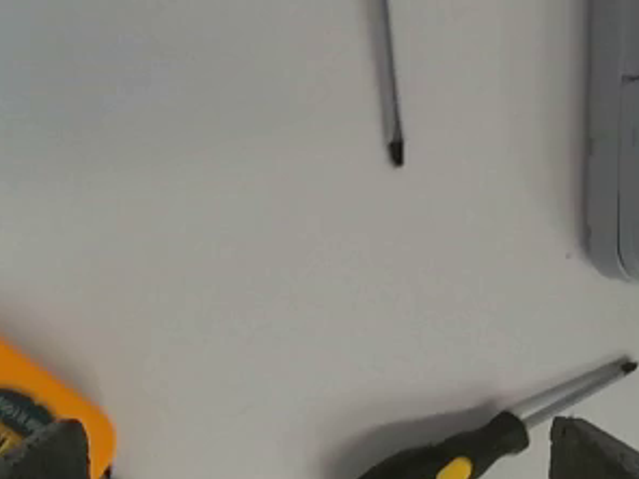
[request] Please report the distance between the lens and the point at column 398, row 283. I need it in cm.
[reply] 31.7
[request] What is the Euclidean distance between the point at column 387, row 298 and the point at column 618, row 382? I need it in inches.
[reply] 4.8
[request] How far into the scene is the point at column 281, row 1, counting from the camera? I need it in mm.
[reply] 305
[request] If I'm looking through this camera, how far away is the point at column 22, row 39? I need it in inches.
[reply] 10.5
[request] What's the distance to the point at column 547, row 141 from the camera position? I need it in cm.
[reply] 35.3
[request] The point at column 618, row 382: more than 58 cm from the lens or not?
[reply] No.
